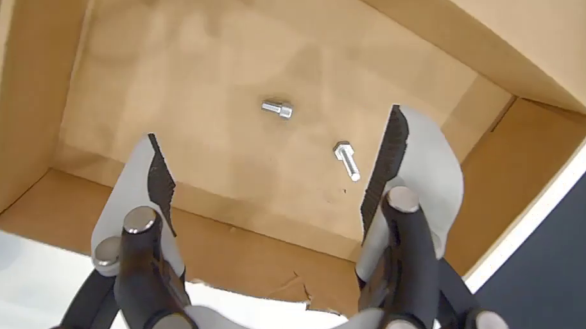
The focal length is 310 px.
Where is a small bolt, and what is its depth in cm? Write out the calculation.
Position in the image: (282, 108)
Opposite edges: (262, 102), (292, 112)
Size in the image = √((292 − 262)² + (112 − 102)²) = 32 px
True size ≈ 2.3 cm
Depth = focal length × true size ÷ size in the image = 310 × 2.3 ÷ 32 = 22.3 cm
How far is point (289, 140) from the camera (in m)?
0.23
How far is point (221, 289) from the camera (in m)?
0.20
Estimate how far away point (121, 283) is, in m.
0.07
